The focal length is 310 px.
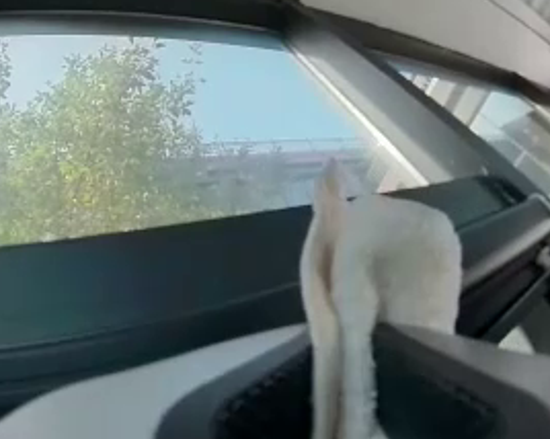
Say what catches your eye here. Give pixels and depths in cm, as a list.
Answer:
- cloth (376, 267): 10.7 cm

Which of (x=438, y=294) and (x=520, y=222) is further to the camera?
(x=520, y=222)

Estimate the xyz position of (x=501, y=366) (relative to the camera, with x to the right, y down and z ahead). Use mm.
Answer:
(54, 39, 63)

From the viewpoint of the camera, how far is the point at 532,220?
237 mm

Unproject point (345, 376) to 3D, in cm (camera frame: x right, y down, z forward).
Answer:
(2.3, 5.6, 10.3)

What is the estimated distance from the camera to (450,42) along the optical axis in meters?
1.172

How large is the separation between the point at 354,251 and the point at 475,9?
1.682 m

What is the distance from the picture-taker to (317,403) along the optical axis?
0.101 metres

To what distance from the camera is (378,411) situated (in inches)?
4.02

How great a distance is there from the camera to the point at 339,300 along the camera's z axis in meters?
0.107

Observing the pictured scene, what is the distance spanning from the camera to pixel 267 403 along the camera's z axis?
0.269 ft

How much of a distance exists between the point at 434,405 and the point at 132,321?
12.8cm

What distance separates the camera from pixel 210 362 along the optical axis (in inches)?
3.38

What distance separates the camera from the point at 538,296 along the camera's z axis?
252mm

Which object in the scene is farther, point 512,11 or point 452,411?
point 512,11

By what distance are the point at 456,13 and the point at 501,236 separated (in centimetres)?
143.2
